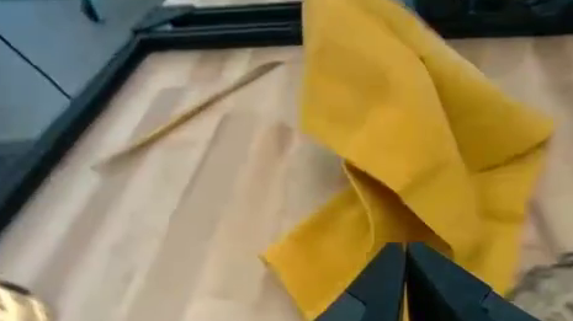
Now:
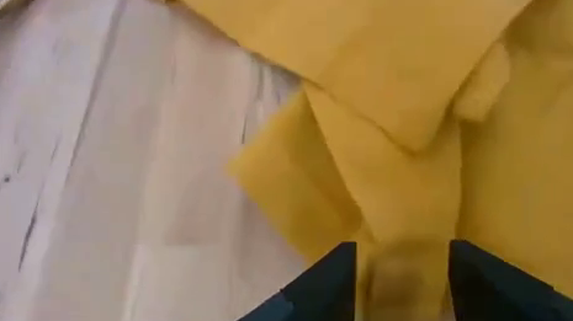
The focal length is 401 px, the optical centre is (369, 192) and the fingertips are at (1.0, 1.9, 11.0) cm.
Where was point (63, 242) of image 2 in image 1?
[146, 294]
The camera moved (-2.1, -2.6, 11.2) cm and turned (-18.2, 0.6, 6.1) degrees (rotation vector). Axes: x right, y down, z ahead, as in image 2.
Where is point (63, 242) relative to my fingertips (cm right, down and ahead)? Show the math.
Match in image 1: (146, 294)
Lens distortion: small
Without the rotation = (146, 294) rotated by (18.2, -0.6, -6.1) degrees = (154, 187)
Shift in x = 154 - 63 = 91 px
Pixels from centre = 154 - 369 = -215 px
Depth = (focal length * move right - pixels from centre * move ahead) / shift = (401 * (-2.1) - (-215) * 11.2) / 91 = (-842.1 - (-2408)) / 91 = 1565.9 / 91 = 17.2 cm
Right of the camera ~ -13.3 cm
Down from the camera ~ 2.2 cm
From the fingertips = (right, down, depth) - fingertips = (-13.3, 2.2, 17.2) - (1.0, 1.9, 11.0) = (-14.3, 0.3, 6.2) cm
Is that point where the fingertips would close? no
